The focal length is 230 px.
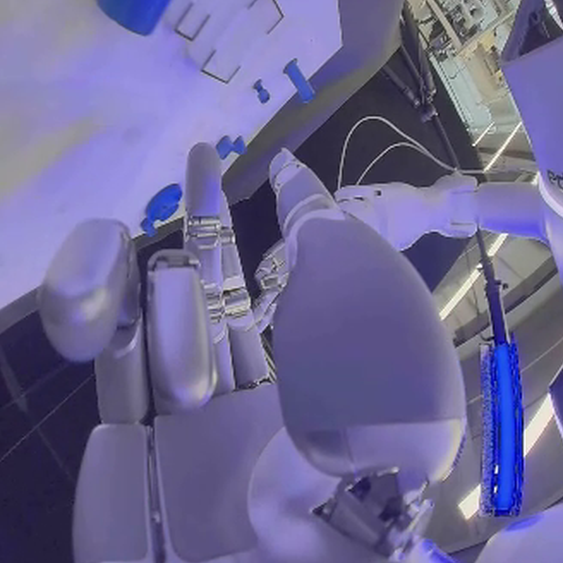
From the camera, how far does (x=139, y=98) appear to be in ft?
0.423

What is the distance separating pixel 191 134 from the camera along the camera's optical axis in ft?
0.735

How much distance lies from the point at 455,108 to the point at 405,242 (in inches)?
53.13

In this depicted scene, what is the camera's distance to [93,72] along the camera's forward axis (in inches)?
3.27

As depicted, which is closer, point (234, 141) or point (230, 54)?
point (230, 54)

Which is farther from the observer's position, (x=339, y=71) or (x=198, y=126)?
(x=339, y=71)

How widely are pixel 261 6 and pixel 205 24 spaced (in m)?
0.042

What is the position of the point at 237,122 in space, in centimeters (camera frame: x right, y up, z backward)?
(-5.8, 16.8, -27.3)

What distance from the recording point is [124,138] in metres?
0.147

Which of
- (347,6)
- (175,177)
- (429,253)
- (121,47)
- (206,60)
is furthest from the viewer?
(429,253)

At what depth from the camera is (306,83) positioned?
0.227 m

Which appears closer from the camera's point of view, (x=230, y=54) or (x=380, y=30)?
(x=230, y=54)

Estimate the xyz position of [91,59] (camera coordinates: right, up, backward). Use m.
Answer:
(-0.105, 0.095, -0.076)

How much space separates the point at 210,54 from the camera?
12.5cm

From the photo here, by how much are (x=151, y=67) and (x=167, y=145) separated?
94mm

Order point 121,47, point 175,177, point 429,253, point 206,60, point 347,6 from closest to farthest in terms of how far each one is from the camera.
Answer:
1. point 121,47
2. point 206,60
3. point 347,6
4. point 175,177
5. point 429,253

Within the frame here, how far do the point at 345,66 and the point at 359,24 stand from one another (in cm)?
12.4

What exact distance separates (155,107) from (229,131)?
142 mm

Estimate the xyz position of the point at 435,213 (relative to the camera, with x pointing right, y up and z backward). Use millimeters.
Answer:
(327, 107, -421)

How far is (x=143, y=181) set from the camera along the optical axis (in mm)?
222

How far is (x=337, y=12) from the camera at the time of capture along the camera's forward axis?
7.65 inches

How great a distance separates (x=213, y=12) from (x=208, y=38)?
16 millimetres

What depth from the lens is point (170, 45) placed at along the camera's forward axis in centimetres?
11.1
